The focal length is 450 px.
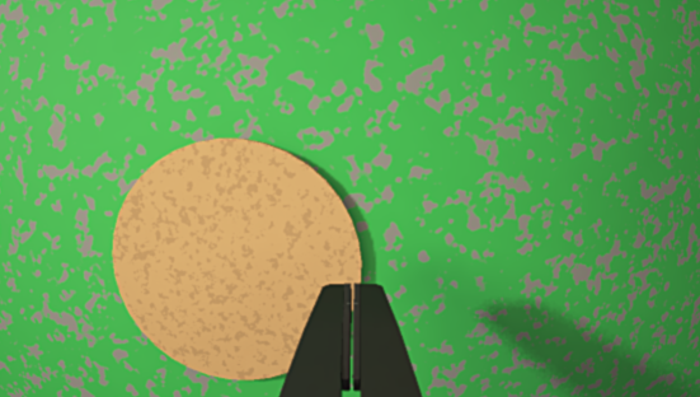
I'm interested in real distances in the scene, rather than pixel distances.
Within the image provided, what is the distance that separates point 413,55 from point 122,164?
124 millimetres

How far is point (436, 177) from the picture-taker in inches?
6.99

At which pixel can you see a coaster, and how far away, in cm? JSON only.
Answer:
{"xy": [231, 255], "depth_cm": 17.2}

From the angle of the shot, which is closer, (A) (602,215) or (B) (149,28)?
(B) (149,28)

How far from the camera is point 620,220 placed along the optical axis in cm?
19.0

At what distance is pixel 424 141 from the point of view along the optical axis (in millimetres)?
174

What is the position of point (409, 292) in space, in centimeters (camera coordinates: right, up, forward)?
(2.5, -4.0, 18.6)

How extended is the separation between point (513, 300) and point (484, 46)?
11.3 centimetres

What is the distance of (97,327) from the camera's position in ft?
0.579

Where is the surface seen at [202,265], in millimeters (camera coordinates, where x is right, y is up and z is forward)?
(-59, -27, 171)

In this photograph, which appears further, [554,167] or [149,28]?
[554,167]

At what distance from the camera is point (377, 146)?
0.568 feet

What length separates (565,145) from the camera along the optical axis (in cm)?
18.0

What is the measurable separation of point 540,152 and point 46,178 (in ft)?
0.702

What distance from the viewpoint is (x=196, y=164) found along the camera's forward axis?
0.164m

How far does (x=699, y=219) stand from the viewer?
0.643 ft

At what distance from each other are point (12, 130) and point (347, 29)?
152 mm
